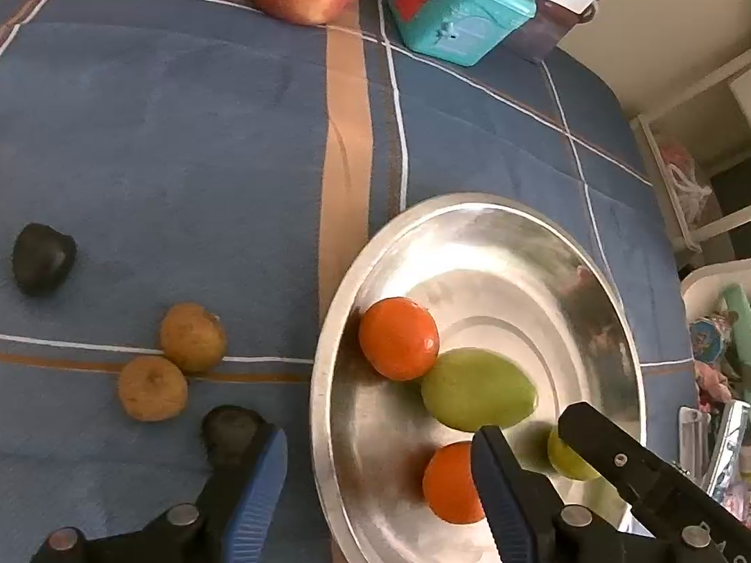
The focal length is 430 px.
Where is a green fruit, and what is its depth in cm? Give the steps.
Position in the image: (472, 388)
Endpoints: (422, 396), (530, 381)
Apparent size = √((530 - 422)² + (396 - 381)²) = 109 px
Actual size ≈ 5.1 cm
Depth = focal length · actual size / apparent size = 430 · 5.1 / 109 = 20.1 cm
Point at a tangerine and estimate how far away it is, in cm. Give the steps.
Position in the image: (400, 341)
Endpoints: (398, 297), (398, 380)
Apparent size = 380 - 297 = 83 px
Actual size ≈ 3.6 cm
Depth = focal length · actual size / apparent size = 430 · 3.6 / 83 = 18.7 cm
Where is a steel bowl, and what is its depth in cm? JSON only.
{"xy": [504, 281], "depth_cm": 25.1}
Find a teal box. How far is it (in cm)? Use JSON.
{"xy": [454, 12], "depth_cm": 23.6}
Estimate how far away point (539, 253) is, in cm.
24.8
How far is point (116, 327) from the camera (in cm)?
14.8
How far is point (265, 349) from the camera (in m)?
0.18
